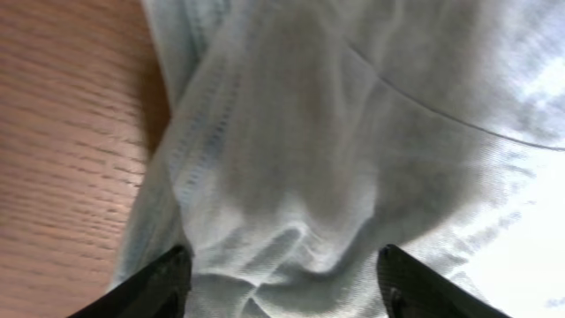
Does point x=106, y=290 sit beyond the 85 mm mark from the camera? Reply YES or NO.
YES
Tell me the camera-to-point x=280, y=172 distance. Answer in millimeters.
94 mm
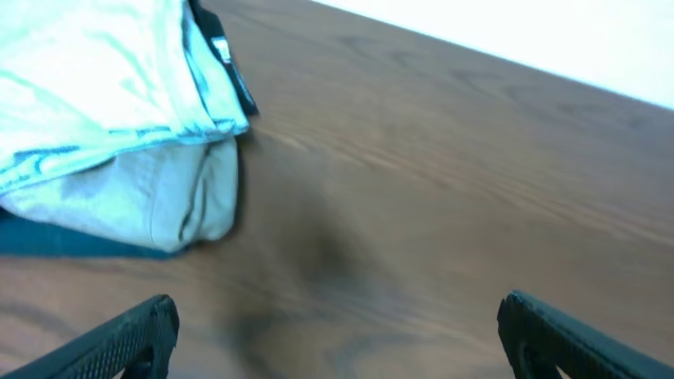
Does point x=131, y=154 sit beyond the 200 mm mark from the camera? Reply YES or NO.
YES
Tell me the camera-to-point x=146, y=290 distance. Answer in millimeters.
287 mm
